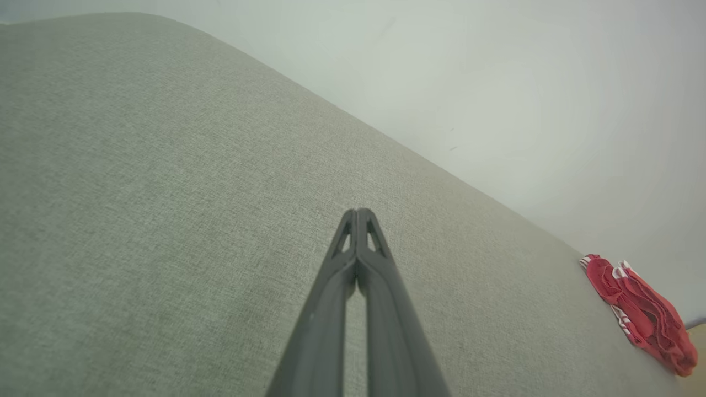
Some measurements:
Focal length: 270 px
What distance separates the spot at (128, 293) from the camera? 14.1 centimetres.
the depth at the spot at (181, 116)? 23.7 centimetres.
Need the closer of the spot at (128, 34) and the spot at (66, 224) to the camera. The spot at (66, 224).
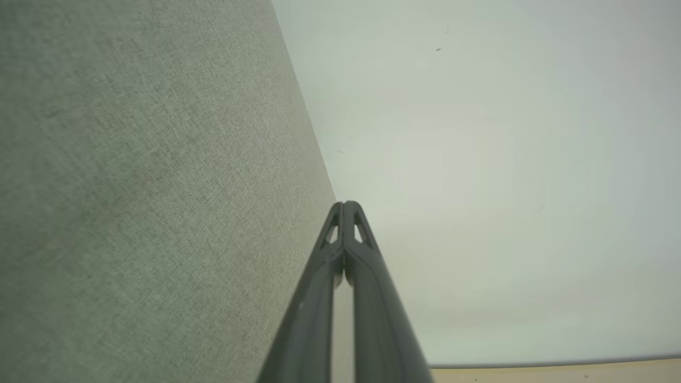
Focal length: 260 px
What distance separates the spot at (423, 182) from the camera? 52.1 centimetres.
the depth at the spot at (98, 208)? 11.9 centimetres.
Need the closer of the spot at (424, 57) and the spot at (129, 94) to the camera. The spot at (129, 94).
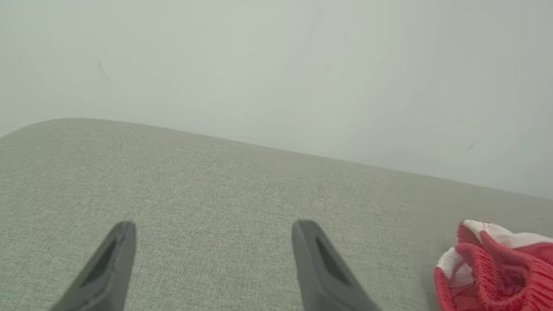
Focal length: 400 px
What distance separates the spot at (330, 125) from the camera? 65.2 centimetres.
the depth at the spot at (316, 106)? 64.3 centimetres.
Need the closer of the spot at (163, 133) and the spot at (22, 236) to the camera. The spot at (22, 236).
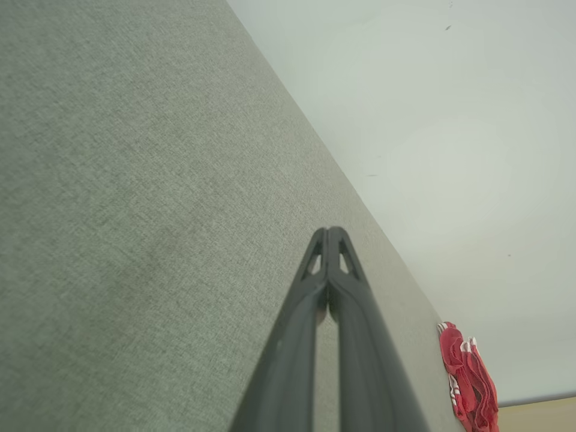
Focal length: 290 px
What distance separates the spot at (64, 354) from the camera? 12.2 centimetres.
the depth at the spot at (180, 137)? 20.9 centimetres.
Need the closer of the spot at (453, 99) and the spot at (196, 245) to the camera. The spot at (196, 245).
